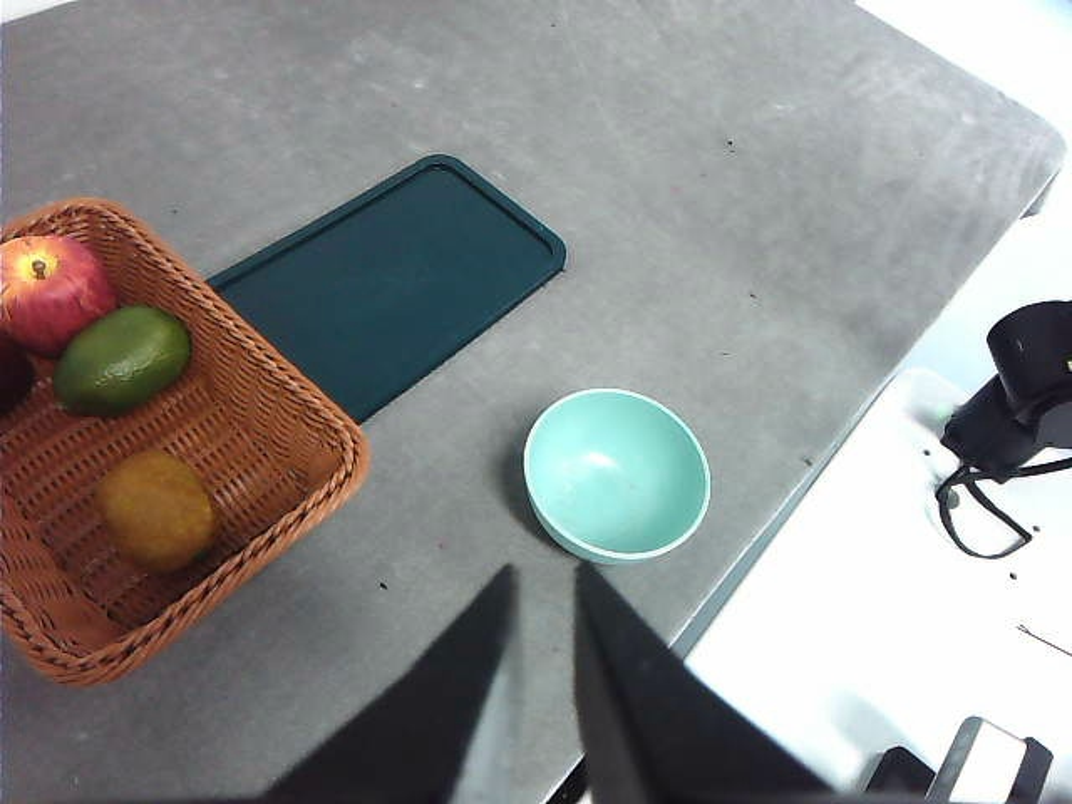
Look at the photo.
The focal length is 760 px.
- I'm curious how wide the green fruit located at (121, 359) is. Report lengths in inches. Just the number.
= 2.1
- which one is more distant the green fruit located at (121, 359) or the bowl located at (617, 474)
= bowl
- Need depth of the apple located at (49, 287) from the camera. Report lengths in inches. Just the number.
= 17.9
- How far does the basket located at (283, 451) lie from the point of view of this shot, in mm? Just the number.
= 484
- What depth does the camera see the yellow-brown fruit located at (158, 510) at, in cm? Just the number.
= 41.4
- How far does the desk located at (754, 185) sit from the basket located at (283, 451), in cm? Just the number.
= 50.5
